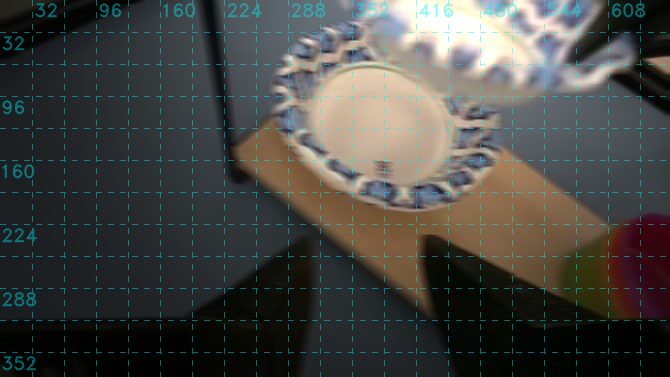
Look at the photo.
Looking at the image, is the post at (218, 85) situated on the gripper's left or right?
left
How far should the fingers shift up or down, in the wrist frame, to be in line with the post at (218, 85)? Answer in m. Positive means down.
-0.045
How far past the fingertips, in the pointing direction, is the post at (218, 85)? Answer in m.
0.130
